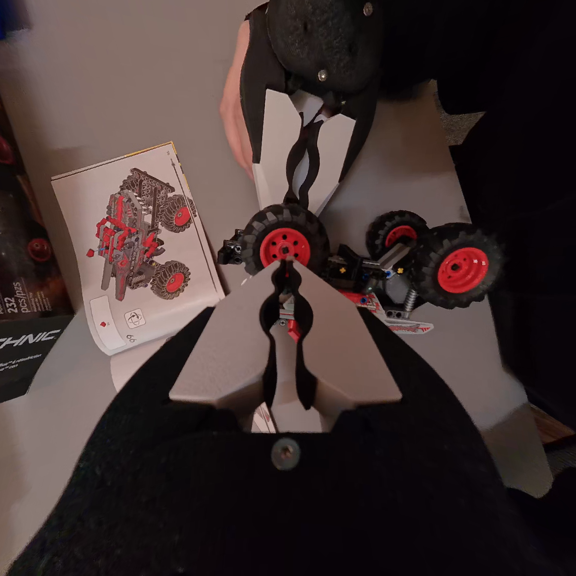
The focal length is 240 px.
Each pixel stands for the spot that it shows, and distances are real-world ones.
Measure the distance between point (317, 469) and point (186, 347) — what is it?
2.09 inches

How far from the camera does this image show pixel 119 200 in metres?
0.249

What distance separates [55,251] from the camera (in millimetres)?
243

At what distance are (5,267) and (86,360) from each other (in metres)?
0.104

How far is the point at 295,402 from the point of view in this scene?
253mm

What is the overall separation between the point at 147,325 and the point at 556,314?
0.374 meters

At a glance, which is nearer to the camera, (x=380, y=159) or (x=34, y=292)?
(x=34, y=292)

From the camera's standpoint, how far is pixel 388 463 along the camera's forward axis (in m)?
0.049

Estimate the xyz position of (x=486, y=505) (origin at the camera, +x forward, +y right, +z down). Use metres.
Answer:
(0.046, 0.038, 0.041)

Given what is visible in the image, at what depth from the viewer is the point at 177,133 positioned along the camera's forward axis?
0.839ft

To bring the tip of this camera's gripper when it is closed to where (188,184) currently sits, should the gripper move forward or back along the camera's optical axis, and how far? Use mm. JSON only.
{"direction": "forward", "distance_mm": 102}

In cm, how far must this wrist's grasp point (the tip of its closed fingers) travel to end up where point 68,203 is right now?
25.3

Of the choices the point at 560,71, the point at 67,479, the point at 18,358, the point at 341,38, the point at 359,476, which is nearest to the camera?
the point at 359,476

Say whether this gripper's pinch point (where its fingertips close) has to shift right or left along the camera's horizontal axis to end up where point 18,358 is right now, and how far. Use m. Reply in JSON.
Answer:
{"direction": "left", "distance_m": 0.232}

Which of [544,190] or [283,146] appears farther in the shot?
[544,190]

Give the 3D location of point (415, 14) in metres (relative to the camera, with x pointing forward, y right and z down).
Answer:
(0.199, 0.105, -0.225)

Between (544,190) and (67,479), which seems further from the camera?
(67,479)

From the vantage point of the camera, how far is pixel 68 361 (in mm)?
240

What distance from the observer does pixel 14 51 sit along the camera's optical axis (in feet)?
0.812

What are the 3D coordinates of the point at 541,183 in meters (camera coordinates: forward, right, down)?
(0.207, 0.217, -0.089)

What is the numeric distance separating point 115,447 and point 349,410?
0.055 m

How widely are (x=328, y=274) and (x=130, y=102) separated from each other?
278mm

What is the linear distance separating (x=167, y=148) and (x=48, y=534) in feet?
0.974

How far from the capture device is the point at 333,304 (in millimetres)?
99

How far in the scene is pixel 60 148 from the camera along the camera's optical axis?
247mm

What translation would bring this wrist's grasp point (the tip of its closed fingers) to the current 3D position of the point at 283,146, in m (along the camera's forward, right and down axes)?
(0.006, -0.003, -0.078)

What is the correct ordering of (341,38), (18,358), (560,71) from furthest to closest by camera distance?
(18,358) > (560,71) > (341,38)
